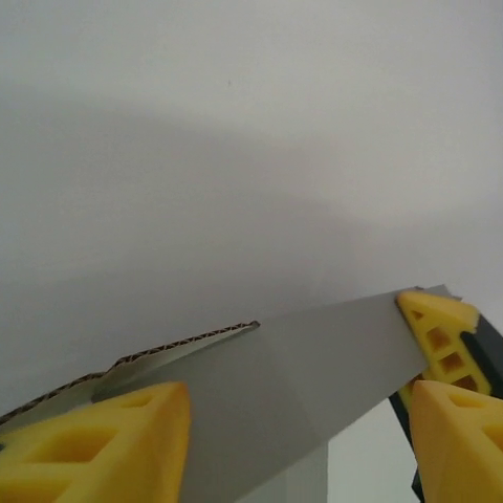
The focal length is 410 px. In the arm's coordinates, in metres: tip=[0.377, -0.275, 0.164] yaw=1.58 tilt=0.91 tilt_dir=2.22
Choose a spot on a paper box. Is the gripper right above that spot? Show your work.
Paper box: pixel (309, 377)
Where the gripper would land: (233, 384)
Error right in the image ≈ 0.029 m
Error up in the image ≈ -0.003 m
Image right, in the arm's axes = (cos(yaw), sin(yaw)) = (cos(1.58), sin(1.58)) = (-0.009, 1.000)
Image up, in the arm's axes = (-sin(yaw), cos(yaw)) = (-1.000, -0.009)
Move = error right × image right + error up × image up = 0.029 × (-0.009, 1.000) + (-0.003) × (-1.000, -0.009) = (0.003, 0.029) m
Goal = tip + move = (0.377, -0.275) + (0.003, 0.029) = (0.380, -0.246) m
Length of the move = √(0.003² + 0.029²) = 0.029 m
Lined up (within 0.02 m)? 0.029 ≥ 0.02, so no
